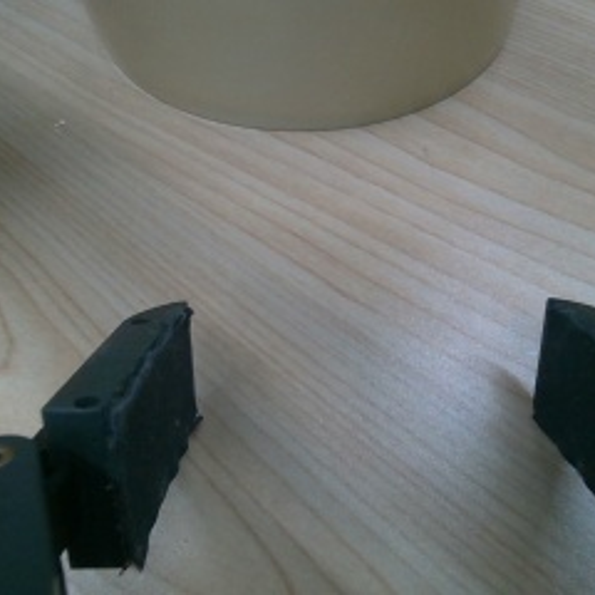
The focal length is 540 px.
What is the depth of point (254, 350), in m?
0.111
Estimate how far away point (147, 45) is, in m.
0.135
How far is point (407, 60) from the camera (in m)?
0.131
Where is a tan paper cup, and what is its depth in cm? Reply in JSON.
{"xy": [291, 65], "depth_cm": 12.6}
